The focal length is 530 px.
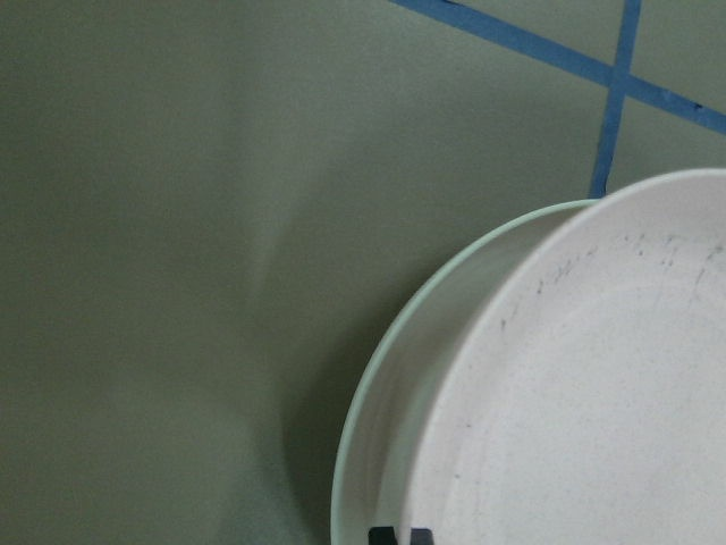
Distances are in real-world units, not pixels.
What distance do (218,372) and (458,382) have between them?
86 mm

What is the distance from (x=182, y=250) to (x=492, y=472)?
140 mm

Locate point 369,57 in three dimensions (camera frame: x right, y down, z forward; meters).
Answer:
(0.002, -0.083, 0.200)

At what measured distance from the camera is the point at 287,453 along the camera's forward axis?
201 millimetres

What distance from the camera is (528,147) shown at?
0.228 metres

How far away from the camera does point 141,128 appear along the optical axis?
17.5 centimetres

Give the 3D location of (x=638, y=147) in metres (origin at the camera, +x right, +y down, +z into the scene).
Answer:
(0.130, -0.061, 0.249)

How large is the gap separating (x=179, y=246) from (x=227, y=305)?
0.026 m

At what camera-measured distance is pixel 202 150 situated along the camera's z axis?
18.2 centimetres

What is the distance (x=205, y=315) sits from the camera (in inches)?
7.36

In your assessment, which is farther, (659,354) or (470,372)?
(659,354)

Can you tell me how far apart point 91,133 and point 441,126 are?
12.8cm

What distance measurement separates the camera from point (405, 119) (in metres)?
0.207

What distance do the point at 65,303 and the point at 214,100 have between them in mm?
84

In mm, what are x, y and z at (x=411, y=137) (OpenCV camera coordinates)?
(19, -54, 209)

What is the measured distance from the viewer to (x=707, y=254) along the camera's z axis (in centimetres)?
21.4

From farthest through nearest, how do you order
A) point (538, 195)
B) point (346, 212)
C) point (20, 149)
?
1. point (538, 195)
2. point (346, 212)
3. point (20, 149)

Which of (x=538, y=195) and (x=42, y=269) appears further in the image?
(x=538, y=195)

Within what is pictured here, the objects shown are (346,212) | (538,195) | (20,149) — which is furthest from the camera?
(538,195)

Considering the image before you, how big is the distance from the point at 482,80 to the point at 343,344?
0.122 m

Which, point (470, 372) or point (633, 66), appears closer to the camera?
point (470, 372)

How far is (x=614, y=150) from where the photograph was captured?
0.244 m

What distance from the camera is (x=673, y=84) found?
0.253 m
